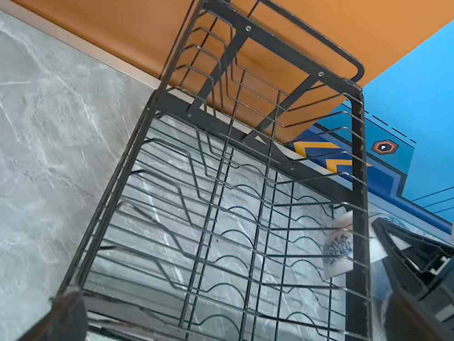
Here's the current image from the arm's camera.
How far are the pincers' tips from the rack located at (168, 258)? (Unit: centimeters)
36.0 cm
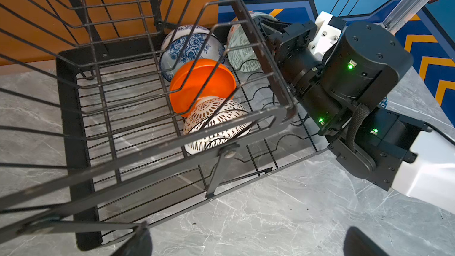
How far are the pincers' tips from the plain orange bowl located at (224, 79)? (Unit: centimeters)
26.6 cm
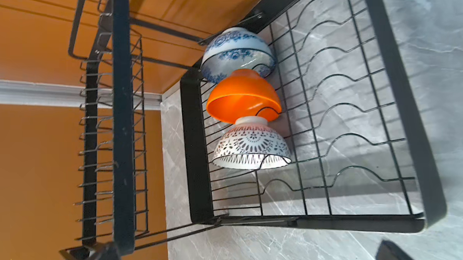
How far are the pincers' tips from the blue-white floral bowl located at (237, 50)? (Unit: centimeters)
31.0 cm
